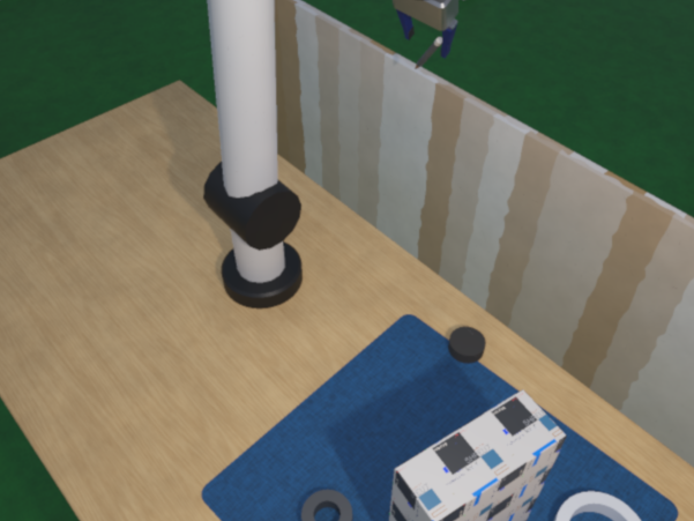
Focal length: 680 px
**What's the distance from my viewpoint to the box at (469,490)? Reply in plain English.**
Looks like 62.7cm.

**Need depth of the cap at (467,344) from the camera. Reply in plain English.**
I'd say 97.0cm.

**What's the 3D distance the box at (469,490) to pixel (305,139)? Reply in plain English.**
I get 116.7cm.

